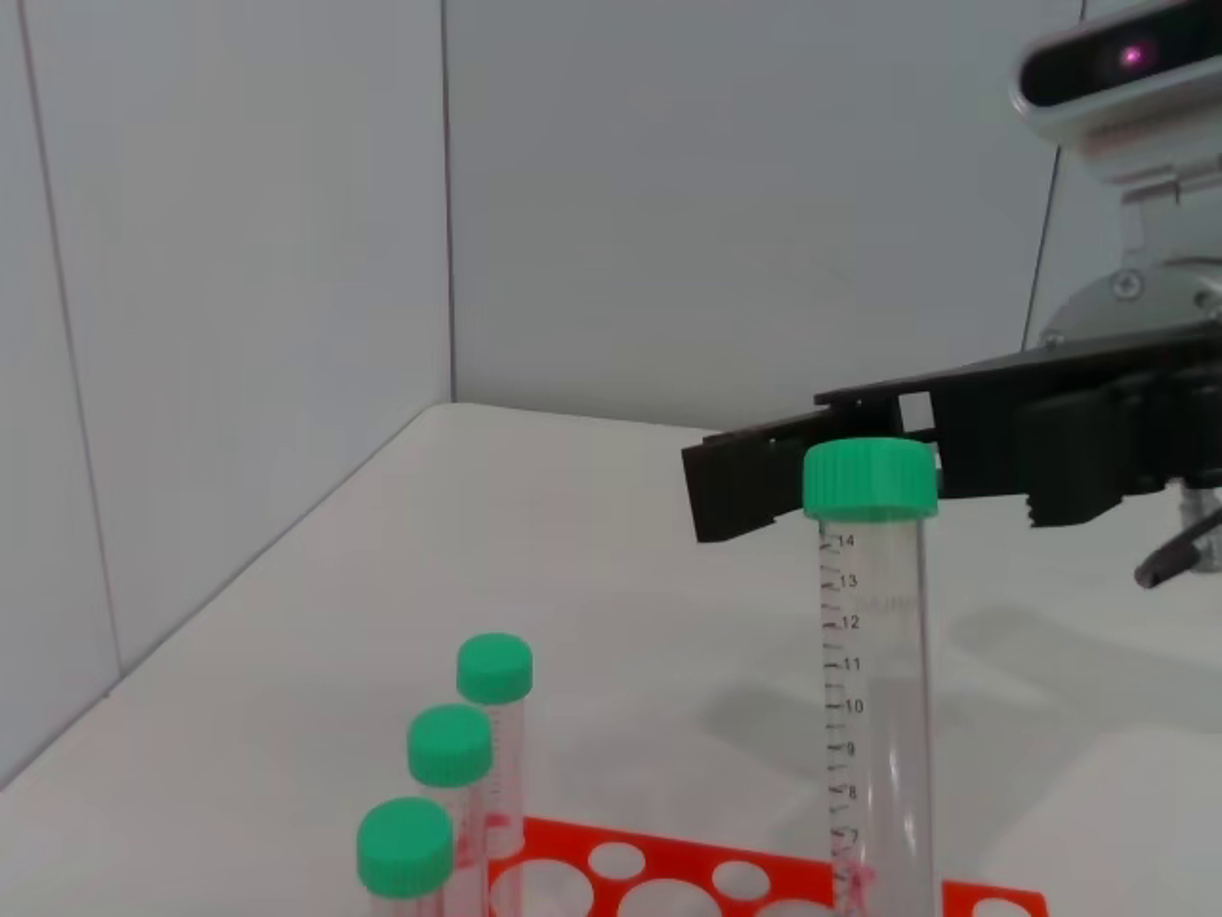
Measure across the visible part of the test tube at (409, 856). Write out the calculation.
Actual span ≈ 2.0 cm
Endpoints: (358, 856), (451, 856)
Span in pixels = 451 − 358 = 93 px
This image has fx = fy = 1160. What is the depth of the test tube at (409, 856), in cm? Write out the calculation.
Depth = focal length × actual span / span in pixels = 1160 × 2.0 / 93 = 24.9 cm
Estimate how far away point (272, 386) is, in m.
0.577
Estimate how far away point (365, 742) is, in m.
0.460
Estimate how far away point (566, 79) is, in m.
0.706
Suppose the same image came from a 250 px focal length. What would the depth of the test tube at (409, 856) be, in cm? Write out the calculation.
Depth = focal length × actual span / span in pixels = 250 × 2.0 / 93 = 5.4 cm
